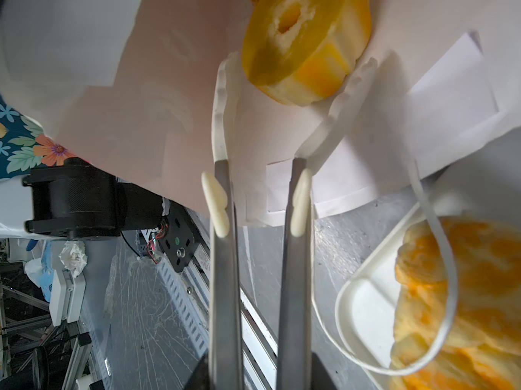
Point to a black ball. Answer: no black ball in view
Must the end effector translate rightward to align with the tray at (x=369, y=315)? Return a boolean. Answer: true
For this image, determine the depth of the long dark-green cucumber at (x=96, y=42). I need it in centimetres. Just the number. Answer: long dark-green cucumber not found
